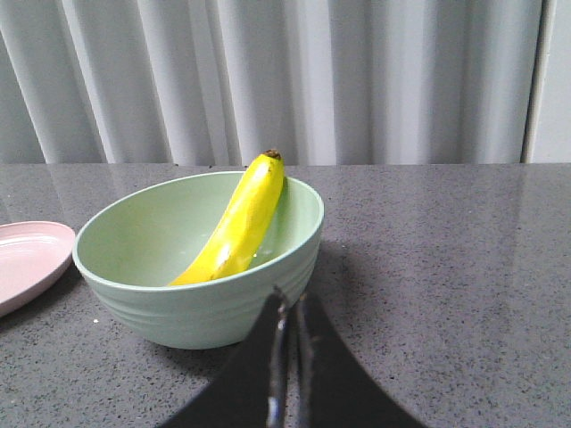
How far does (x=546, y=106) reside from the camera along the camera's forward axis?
59.1 centimetres

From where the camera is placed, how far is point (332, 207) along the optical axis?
567 millimetres

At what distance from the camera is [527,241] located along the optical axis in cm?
45.1

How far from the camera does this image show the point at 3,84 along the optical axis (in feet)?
2.69

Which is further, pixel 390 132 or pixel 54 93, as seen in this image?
pixel 54 93

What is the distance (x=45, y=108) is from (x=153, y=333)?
68.4 centimetres

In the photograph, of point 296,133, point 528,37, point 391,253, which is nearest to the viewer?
point 391,253

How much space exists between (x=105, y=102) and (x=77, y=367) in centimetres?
54.9

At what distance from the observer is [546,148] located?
2.016ft

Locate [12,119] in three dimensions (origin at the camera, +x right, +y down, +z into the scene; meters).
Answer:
(-0.533, -0.166, 0.852)

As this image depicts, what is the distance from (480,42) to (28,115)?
2.615 ft

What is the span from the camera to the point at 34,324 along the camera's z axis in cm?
40.1

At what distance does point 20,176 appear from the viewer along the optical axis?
79.9cm

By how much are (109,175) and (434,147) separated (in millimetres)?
543

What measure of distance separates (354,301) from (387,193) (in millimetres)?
234

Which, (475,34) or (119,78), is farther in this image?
(119,78)

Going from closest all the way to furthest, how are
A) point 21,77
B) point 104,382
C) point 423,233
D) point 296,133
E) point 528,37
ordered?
point 104,382 < point 423,233 < point 528,37 < point 296,133 < point 21,77

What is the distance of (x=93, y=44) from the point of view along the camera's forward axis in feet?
2.38

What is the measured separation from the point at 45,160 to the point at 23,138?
2.22 inches

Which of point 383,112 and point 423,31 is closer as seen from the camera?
point 423,31

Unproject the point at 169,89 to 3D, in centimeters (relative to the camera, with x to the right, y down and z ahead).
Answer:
(-19.9, -19.1, 72.9)

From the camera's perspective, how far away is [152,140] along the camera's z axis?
2.616 ft

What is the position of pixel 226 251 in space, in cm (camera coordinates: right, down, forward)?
(-5.5, 4.1, 38.2)
